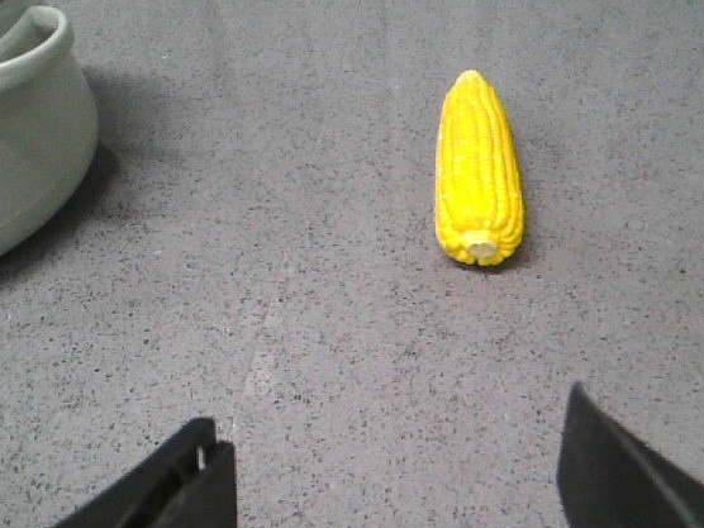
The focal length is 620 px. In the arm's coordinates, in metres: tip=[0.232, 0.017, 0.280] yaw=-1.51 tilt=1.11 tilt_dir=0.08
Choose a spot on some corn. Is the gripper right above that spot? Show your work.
Corn: at (479, 196)
Going straight down, the gripper lands: below the picture
Gap right in the picture ≈ 0.045 m
Gap up in the picture ≈ 0.220 m
Picture right, in the arm's axes = (cos(yaw), sin(yaw)) = (cos(-1.51), sin(-1.51)) = (0.061, -0.998)
Picture up, in the arm's axes = (-sin(yaw), cos(yaw)) = (0.998, 0.061)
Move = gap right × picture right + gap up × picture up = 0.045 × (0.061, -0.998) + 0.220 × (0.998, 0.061) = (0.222, -0.031) m
New position = tip + move = (0.232, 0.017) + (0.222, -0.031) = (0.454, -0.014) m
Length of the move = √(0.222² + (-0.031)²) = 0.224 m
Lined up (within 0.02 m)? 0.224 ≥ 0.02, so no
